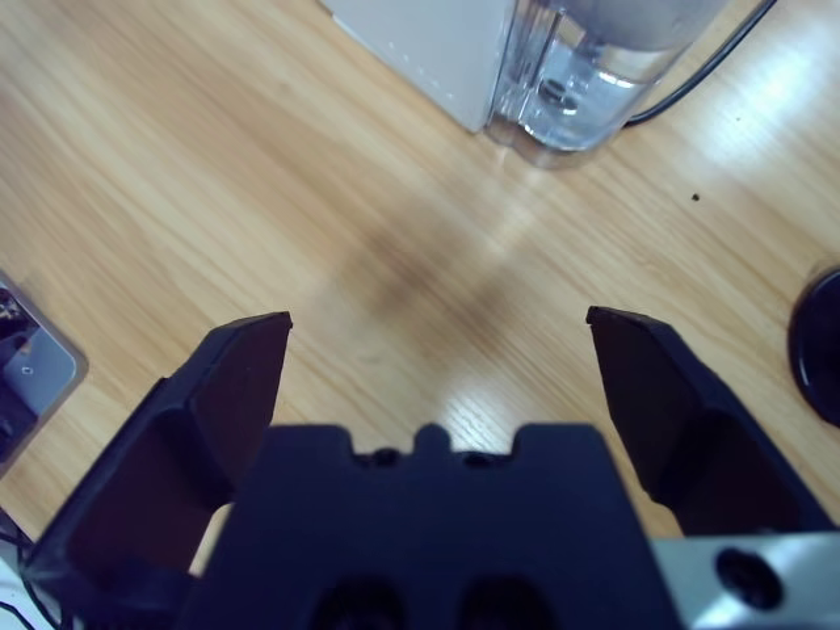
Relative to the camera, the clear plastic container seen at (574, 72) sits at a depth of 17.3 cm.
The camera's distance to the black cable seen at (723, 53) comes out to 25.0 cm.
